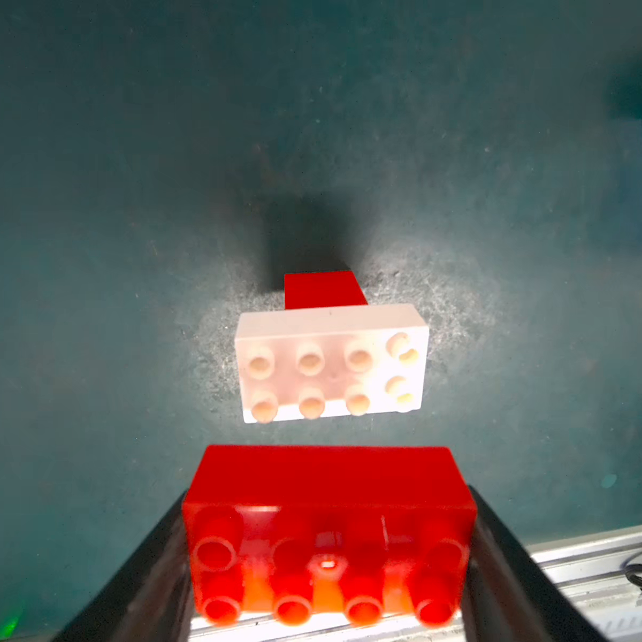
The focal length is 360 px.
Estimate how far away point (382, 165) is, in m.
0.150
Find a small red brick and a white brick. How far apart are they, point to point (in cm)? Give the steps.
Small red brick: at (323, 289), depth ~ 14.7 cm
White brick: at (331, 362), depth ~ 11.3 cm
Offset across the image ~ 2.4 cm
Depth offset = 14.7 - 11.3 = 3.4 cm
Straight-line distance = sqrt(offset across the image**2 + depth offset**2) = sqrt(2.4**2 + 3.4**2) = 4.2 cm
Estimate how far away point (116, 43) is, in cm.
12.6
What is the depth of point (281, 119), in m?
0.140
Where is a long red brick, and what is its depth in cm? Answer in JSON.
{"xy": [326, 557], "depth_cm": 7.6}
